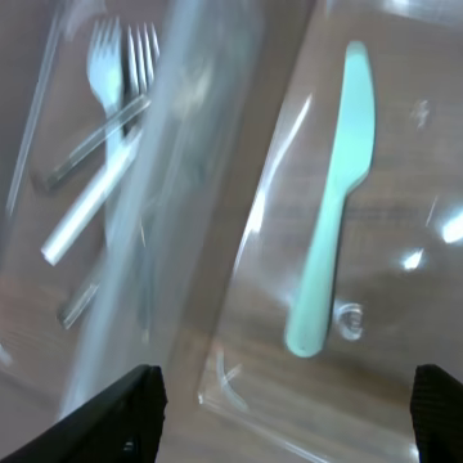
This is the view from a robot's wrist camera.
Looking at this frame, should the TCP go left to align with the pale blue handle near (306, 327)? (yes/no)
No.
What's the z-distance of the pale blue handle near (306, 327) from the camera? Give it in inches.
9.6
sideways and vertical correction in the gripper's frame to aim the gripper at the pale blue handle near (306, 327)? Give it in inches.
right: 0.5, down: 3.2
